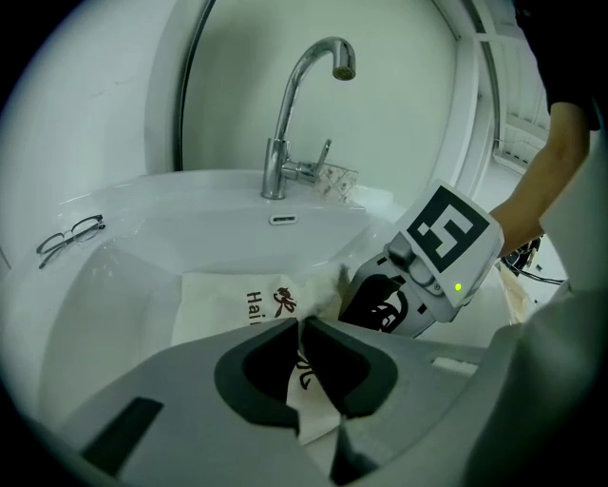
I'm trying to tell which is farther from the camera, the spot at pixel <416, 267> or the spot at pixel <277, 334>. spot at pixel <416, 267>
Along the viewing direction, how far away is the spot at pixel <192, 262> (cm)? 19.8
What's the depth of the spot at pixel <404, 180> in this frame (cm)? 75.7
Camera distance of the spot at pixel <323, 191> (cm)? 29.0
